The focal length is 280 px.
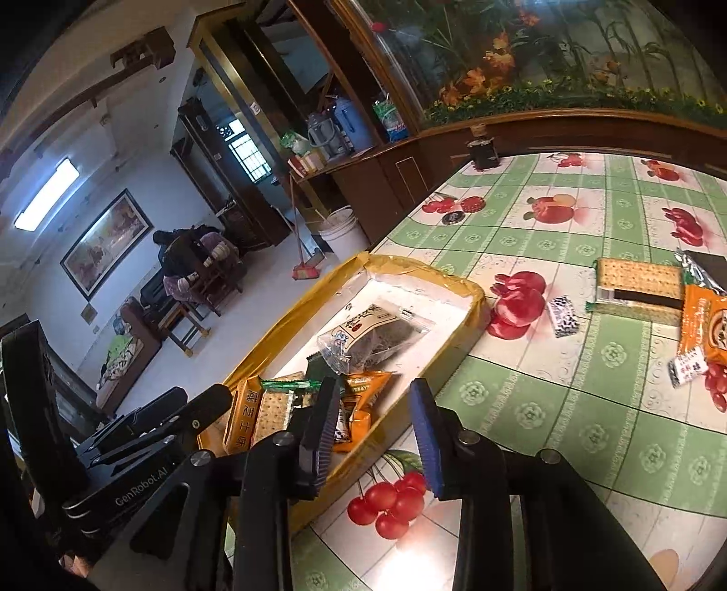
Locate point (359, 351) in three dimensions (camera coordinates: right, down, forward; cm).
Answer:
(-1.0, 3.2, 23.8)

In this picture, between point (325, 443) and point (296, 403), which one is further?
point (296, 403)

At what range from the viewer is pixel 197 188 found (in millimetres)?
3915

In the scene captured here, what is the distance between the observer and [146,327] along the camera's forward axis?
3180mm

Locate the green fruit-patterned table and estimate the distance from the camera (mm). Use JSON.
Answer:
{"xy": [568, 400], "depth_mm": 153}

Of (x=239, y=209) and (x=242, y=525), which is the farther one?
(x=239, y=209)

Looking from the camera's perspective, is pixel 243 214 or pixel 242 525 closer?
pixel 242 525

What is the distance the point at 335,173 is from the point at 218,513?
5.797 ft

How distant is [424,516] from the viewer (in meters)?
0.148

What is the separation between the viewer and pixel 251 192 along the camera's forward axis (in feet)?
10.792

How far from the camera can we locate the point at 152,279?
11.552ft

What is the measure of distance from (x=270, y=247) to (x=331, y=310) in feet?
12.256

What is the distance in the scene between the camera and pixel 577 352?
0.172m

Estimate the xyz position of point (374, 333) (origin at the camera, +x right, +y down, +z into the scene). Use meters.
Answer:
(0.003, 0.018, 0.244)

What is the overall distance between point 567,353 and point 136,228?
17.835ft

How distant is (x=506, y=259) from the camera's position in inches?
11.08

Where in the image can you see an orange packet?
[702,328]

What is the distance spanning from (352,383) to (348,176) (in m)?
1.550

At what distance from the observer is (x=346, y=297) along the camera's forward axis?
351mm
